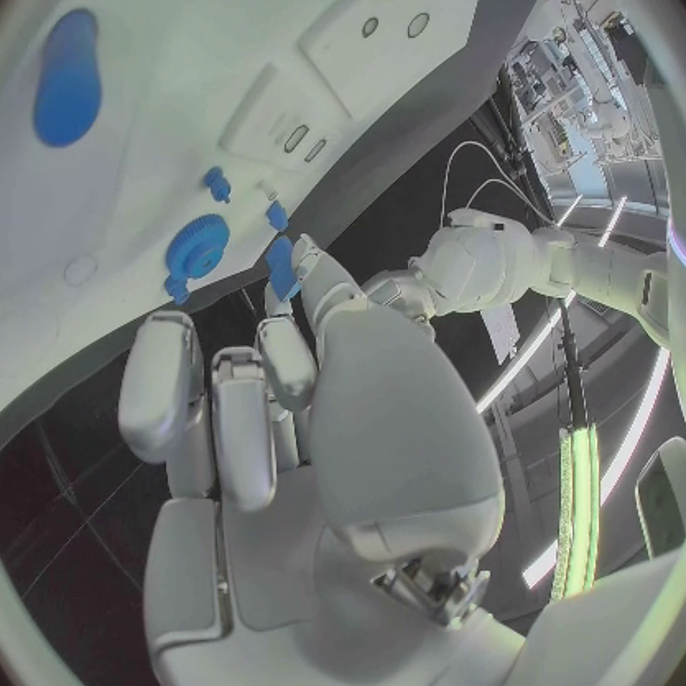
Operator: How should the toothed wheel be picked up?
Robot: Grip it gently by opposite edges.
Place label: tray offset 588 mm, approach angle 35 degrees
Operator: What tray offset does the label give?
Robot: 588 mm
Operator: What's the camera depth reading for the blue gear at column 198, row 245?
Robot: It's about 0.148 meters away.
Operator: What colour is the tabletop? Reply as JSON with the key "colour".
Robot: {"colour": "white"}
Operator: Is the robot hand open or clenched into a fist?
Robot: The robot hand is open, with its fingers partly curled.
